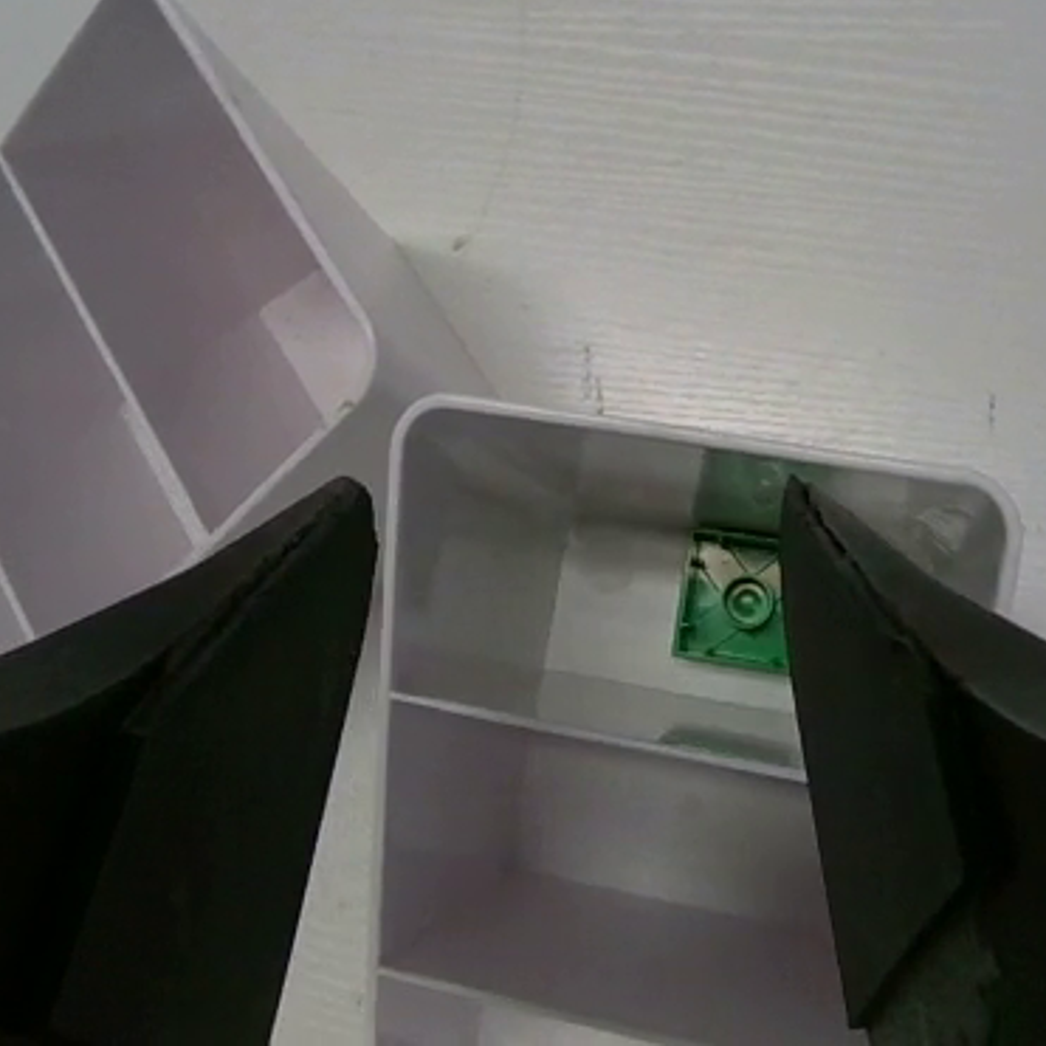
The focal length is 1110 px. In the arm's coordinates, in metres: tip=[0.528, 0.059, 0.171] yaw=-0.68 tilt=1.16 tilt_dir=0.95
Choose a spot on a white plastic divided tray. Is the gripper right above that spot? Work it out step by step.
White plastic divided tray: at (604, 864)
Spot straight below the gripper: (671, 597)
Error right in the image ≈ -0.018 m
Error up in the image ≈ -0.066 m
Image right, in the arm's axes = (cos(yaw), sin(yaw)) = (cos(-0.68), sin(-0.68)) = (0.778, -0.629)
Image up, in the arm's axes = (-sin(yaw), cos(yaw)) = (0.629, 0.778)
Move = error right × image right + error up × image up = -0.018 × (0.778, -0.629) + (-0.066) × (0.629, 0.778) = (-0.056, -0.040) m
Goal = tip + move = (0.528, 0.059) + (-0.056, -0.040) = (0.472, 0.019) m
Distance to move = √((-0.056)² + (-0.040)²) = 0.069 m
Lined up (within 0.02 m)? 0.069 ≥ 0.02, so no
